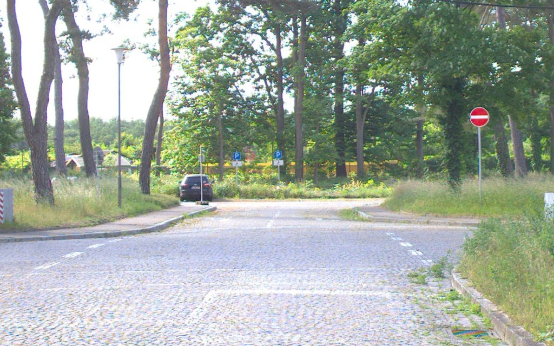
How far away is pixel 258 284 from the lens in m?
21.1

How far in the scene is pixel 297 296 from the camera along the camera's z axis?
62.9 feet

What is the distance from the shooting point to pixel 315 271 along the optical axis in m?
23.7

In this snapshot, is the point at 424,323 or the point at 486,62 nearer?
the point at 424,323

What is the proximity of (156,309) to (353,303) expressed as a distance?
92.6 inches

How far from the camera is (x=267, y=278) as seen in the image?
22.0 meters

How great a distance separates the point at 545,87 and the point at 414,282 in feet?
102

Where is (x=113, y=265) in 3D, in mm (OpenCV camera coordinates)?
(-2626, 1480, 25594)

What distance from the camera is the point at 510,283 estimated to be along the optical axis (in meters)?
18.2

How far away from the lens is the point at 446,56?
51641mm

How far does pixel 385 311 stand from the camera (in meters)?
17.3

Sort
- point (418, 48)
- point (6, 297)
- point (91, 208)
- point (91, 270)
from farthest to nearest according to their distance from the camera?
1. point (418, 48)
2. point (91, 208)
3. point (91, 270)
4. point (6, 297)

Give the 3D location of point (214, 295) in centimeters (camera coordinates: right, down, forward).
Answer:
(-75, 147, 1922)

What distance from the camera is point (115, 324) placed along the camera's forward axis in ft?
51.6

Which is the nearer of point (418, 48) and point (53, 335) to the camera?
point (53, 335)

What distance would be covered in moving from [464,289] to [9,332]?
23.9 ft

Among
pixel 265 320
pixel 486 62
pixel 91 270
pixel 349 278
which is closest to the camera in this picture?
pixel 265 320

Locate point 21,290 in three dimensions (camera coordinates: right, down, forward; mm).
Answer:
(-3417, 1563, 21365)

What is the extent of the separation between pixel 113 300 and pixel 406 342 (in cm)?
572

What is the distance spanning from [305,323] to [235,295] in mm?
3522

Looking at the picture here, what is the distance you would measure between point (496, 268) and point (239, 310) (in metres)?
4.35

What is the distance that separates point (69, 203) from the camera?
46958mm

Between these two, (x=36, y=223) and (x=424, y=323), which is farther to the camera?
(x=36, y=223)
